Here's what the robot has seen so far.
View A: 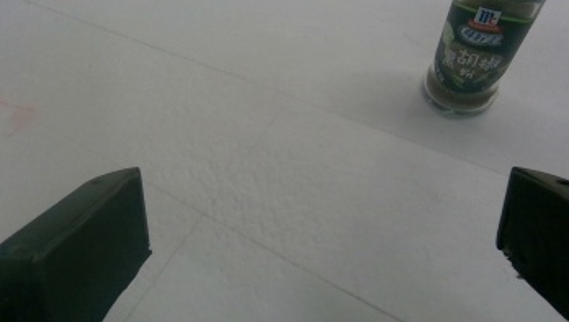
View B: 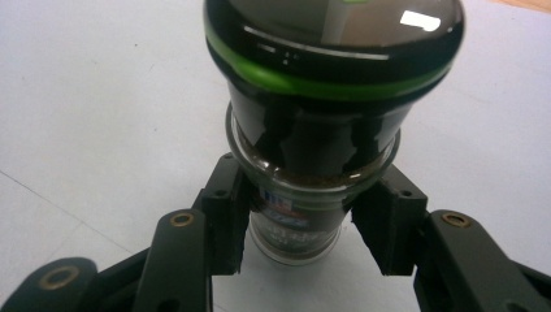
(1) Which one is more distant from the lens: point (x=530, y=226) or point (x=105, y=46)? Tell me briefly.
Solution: Farther: point (x=105, y=46)
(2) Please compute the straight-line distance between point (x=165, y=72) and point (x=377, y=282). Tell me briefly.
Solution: Around 178 millimetres, point to point.
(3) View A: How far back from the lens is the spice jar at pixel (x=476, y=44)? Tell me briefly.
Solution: Its depth is about 168 millimetres.
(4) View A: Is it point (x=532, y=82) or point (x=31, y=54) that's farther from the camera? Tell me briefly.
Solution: Point (x=31, y=54) lies farther out.
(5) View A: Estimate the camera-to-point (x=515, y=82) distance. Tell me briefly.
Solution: Roughly 221 millimetres from the viewpoint.
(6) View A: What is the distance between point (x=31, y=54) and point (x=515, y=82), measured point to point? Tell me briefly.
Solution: Around 350 millimetres.
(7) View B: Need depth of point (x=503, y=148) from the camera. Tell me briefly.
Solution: Looks like 162 millimetres.
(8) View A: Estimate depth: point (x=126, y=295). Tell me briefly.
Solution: It's about 171 millimetres away.
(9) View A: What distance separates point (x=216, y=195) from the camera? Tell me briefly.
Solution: Somewhere near 196 millimetres.
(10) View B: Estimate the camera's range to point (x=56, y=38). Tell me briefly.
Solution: I'd estimate 212 millimetres.
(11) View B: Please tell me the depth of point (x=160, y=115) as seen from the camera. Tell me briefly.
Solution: The depth is 172 millimetres.
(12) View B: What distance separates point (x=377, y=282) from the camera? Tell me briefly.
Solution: Roughly 124 millimetres.
